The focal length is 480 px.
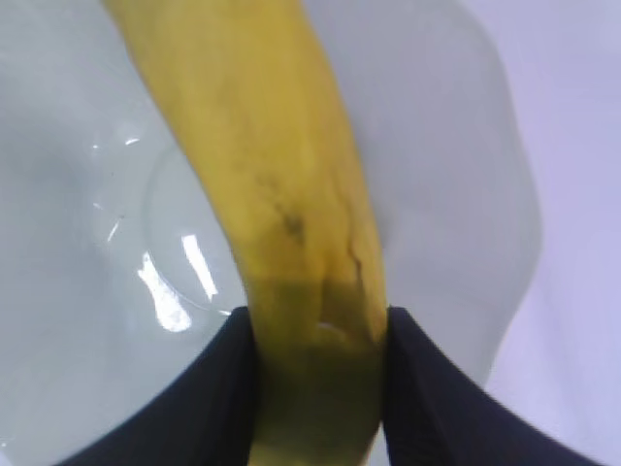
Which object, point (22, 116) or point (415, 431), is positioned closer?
point (415, 431)

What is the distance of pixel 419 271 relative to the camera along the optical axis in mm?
214

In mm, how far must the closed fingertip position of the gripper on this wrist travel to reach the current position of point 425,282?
106

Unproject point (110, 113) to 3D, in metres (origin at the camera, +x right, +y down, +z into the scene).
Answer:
(-0.083, -0.043, 0.199)

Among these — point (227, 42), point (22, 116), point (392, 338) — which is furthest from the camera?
point (22, 116)

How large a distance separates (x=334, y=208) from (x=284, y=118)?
19 millimetres

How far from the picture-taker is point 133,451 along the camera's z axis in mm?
63

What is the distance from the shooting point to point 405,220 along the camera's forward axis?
0.700ft

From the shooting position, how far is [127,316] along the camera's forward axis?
20.5 centimetres

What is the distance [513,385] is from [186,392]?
184 millimetres

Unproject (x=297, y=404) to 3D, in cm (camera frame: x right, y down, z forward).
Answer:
(-0.3, 4.0, 10.3)

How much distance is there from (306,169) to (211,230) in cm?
13.4

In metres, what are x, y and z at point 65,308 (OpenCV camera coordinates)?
(-0.097, 0.036, 0.191)

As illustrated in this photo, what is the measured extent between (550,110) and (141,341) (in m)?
0.214

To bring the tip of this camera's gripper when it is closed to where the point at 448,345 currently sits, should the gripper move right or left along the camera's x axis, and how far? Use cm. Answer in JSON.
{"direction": "right", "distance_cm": 6.0}

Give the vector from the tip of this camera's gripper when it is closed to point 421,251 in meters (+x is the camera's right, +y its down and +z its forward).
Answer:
(0.047, -0.016, 0.094)

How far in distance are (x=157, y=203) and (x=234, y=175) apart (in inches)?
5.35

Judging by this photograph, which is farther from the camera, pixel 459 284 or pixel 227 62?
pixel 459 284

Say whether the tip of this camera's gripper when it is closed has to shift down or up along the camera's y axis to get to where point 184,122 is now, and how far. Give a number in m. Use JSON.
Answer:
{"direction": "up", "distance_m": 0.048}

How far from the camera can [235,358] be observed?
0.092 m

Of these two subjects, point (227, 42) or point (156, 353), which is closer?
point (227, 42)

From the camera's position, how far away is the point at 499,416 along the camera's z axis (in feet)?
0.241

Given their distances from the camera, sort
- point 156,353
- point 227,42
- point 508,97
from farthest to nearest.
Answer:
point 508,97, point 156,353, point 227,42

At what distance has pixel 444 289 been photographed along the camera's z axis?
216 mm

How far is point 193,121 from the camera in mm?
84

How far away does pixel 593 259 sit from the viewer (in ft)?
0.734
